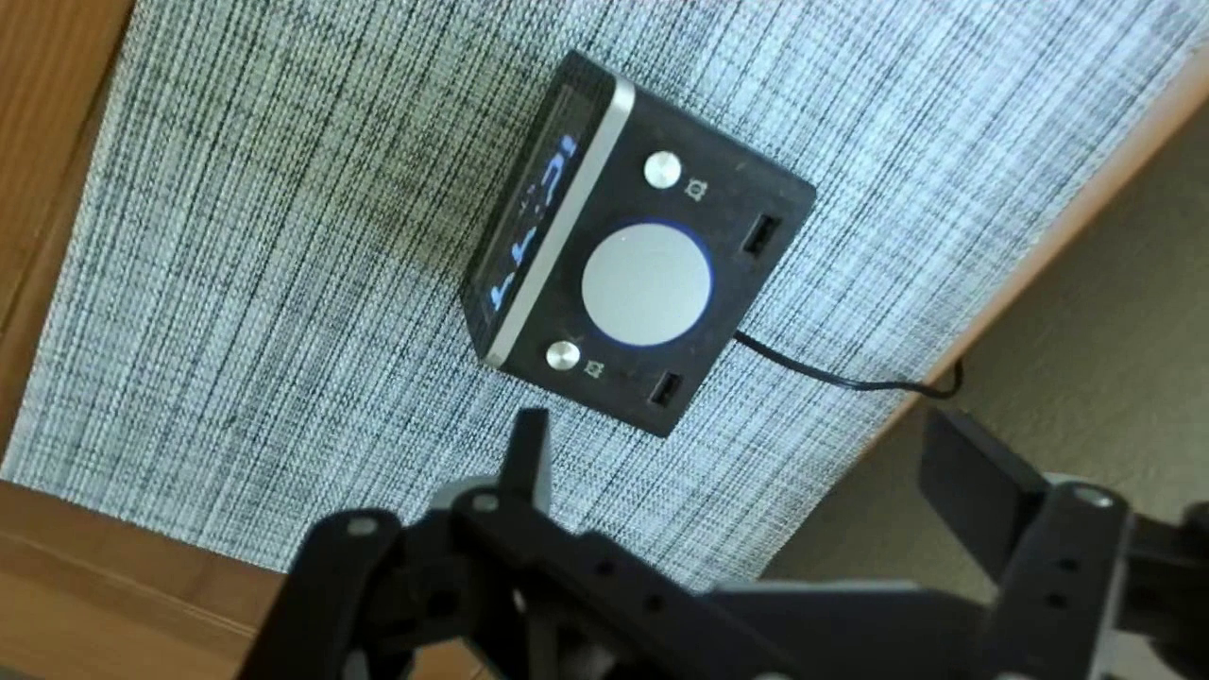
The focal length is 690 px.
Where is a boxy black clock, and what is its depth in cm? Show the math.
Position in the image: (639, 247)
Endpoints: (545, 388), (695, 119)
Apparent size = sqrt((695 - 545)^2 + (388 - 119)^2) = 308 px
Actual size ≈ 9.4 cm
Distance = focal length * actual size / apparent size = 690 * 9.4 / 308 = 21.1 cm
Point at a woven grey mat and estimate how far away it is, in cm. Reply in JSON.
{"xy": [283, 282], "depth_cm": 26.6}
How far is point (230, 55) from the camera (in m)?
0.23
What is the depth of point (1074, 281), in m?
0.33
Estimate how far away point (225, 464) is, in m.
0.30
